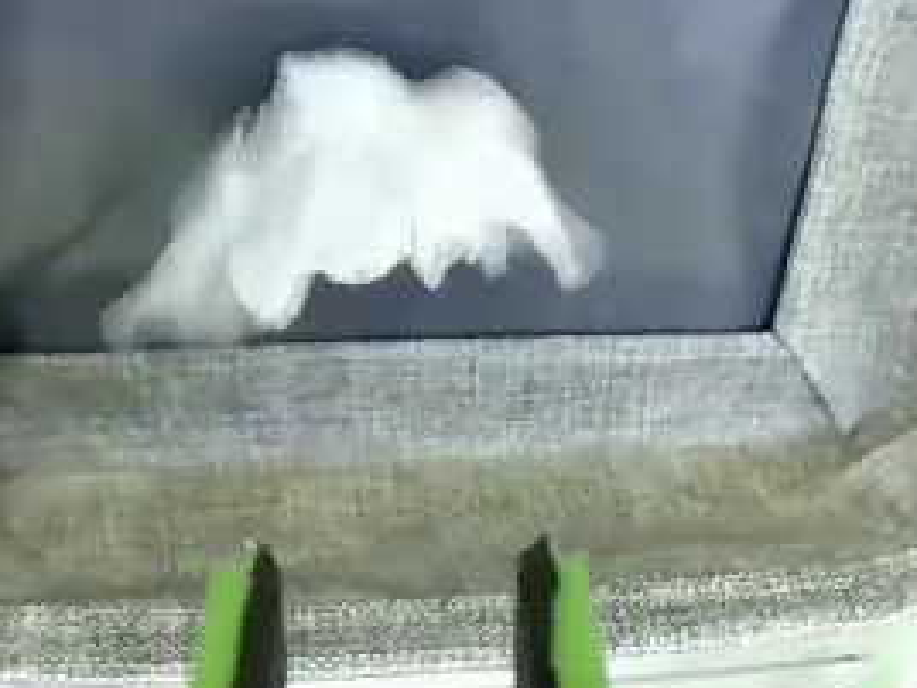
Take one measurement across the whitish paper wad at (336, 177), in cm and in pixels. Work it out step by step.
Physical span ≈ 5.4 cm
Endpoints: (317, 51), (353, 285)
Span in pixels = √((353 − 317)² + (285 − 51)²) = 237 px
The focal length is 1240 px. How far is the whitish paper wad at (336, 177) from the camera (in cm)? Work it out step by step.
Distance = focal length × physical span ÷ span in pixels = 1240 × 5.4 ÷ 237 = 28.3 cm
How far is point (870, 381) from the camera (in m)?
0.294
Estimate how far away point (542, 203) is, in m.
0.278
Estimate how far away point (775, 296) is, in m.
0.298
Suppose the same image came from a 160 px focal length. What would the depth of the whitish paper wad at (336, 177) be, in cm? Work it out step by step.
Distance = focal length × physical span ÷ span in pixels = 160 × 5.4 ÷ 237 = 3.6 cm
